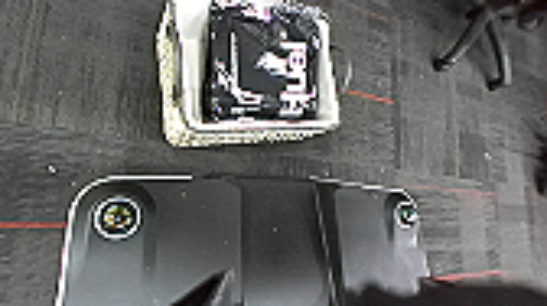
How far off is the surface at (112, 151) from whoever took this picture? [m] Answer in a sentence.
The camera is 0.631 meters from the surface at (112, 151).
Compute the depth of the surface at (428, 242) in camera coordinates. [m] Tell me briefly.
Maybe 1.060 meters.
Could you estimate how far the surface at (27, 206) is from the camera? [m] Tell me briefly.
Estimated at 0.553 meters.
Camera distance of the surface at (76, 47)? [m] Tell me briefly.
Approximately 0.622 meters.
